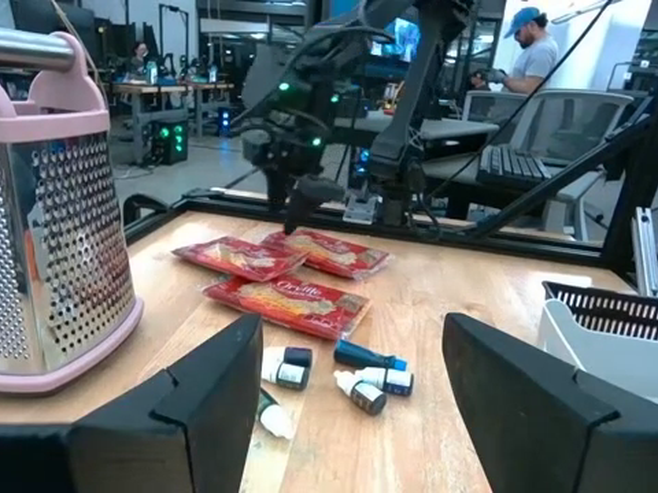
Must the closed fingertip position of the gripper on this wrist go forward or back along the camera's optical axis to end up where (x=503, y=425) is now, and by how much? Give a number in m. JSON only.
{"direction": "back", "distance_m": 0.029}

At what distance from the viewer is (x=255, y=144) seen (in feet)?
1.795

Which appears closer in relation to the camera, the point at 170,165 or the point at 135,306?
the point at 135,306

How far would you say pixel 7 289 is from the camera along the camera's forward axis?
29.2 cm

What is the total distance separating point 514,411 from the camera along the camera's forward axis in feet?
0.253

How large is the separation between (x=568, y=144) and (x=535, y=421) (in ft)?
6.167

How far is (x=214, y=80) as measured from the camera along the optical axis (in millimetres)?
4612

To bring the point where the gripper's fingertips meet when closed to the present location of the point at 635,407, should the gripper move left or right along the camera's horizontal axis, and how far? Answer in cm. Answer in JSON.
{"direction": "right", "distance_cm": 3.8}

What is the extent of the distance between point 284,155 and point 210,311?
0.728 feet

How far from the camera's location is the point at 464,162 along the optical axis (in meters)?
1.162

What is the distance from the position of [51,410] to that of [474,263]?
0.579 m

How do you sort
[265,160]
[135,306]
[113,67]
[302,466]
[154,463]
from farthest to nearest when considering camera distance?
1. [113,67]
2. [265,160]
3. [135,306]
4. [302,466]
5. [154,463]

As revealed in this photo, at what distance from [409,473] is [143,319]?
291 millimetres

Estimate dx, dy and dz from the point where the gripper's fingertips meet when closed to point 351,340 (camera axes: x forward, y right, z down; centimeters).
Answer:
(34.1, 1.7, 7.5)

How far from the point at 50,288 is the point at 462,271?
0.527 metres

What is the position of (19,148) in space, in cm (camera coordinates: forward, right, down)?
(27.3, -19.7, -6.2)

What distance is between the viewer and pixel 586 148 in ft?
5.652

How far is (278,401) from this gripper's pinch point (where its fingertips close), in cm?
26.9

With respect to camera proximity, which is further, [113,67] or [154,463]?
[113,67]

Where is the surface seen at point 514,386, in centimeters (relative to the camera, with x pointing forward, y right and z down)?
(7.7, 3.2, 2.4)

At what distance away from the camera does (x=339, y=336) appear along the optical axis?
43.0cm

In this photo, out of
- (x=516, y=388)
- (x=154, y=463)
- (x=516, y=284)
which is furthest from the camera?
(x=516, y=284)

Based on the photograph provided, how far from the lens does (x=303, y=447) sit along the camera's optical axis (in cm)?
31.2

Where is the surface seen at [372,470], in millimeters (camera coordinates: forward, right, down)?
(300, 29, 152)

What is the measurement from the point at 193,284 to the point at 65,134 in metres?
0.258

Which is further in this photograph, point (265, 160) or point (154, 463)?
point (265, 160)

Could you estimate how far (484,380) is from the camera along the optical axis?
8.7 centimetres
